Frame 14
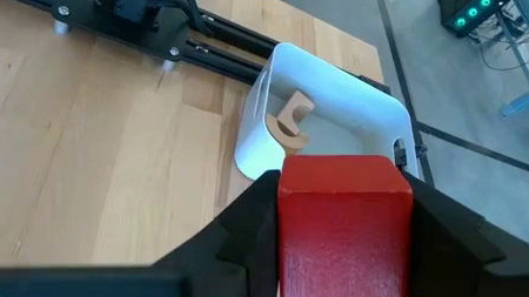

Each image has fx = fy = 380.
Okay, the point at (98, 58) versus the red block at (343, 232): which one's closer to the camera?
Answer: the red block at (343, 232)
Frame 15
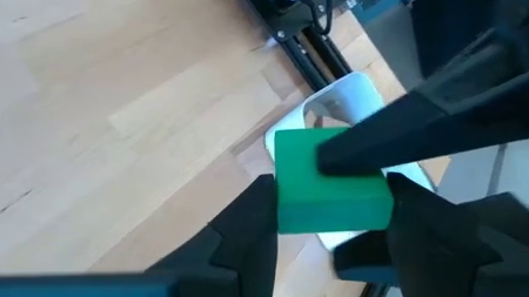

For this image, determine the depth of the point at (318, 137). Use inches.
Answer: Estimated at 4.6 inches.
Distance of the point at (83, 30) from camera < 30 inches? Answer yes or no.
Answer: Yes
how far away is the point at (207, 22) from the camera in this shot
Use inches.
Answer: That's 17.9 inches.
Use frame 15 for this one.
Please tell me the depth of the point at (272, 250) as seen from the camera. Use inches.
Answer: Approximately 3.6 inches.
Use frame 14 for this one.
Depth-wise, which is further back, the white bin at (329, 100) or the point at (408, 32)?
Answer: That's the point at (408, 32).
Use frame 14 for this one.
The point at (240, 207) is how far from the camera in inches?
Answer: Somewhere near 3.3 inches.
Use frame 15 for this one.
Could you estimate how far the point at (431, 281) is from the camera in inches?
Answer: 2.9 inches from the camera.
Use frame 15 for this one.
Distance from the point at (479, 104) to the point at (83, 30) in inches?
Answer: About 14.6 inches.
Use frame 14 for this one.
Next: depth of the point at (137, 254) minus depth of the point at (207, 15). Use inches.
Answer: -6.0 inches, approximately.
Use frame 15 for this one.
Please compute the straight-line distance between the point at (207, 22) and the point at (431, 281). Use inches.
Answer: Just about 17.0 inches.
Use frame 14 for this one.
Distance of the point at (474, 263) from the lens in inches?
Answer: The depth is 2.3 inches.
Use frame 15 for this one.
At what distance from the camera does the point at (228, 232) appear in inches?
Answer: It's roughly 2.9 inches from the lens.
